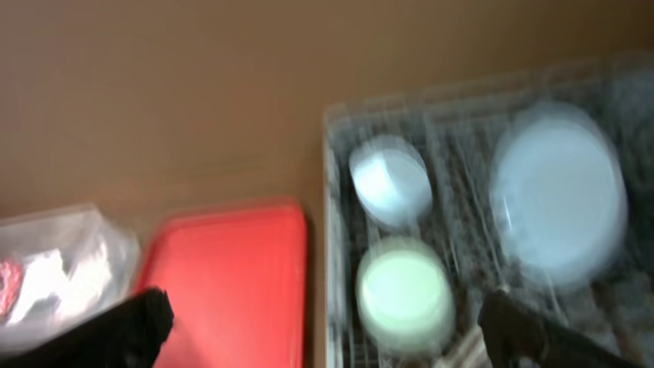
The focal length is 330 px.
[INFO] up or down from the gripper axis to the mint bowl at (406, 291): Down.
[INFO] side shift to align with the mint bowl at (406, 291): Right: 4 in.
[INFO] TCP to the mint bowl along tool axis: 9 in.
